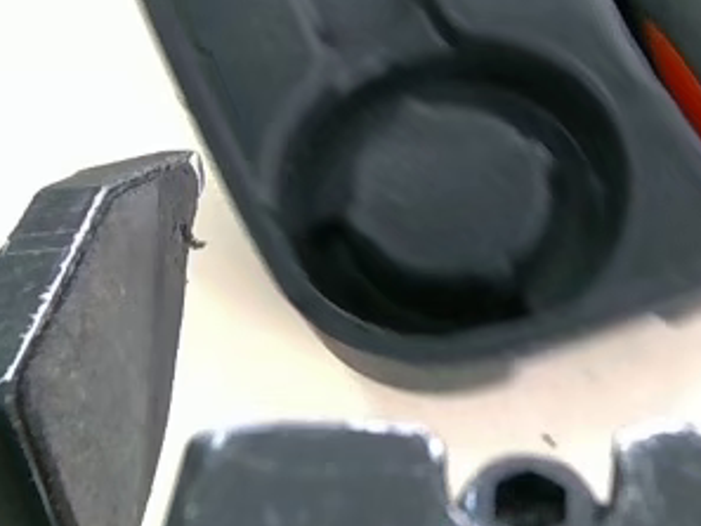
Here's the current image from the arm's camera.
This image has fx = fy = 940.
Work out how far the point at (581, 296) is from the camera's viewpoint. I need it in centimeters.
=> 14cm
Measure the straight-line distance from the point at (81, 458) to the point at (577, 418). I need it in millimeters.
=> 106mm
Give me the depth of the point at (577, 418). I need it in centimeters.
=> 16cm
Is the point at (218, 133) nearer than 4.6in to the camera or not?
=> no
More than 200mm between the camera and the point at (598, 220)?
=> no
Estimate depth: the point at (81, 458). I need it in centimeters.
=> 7cm
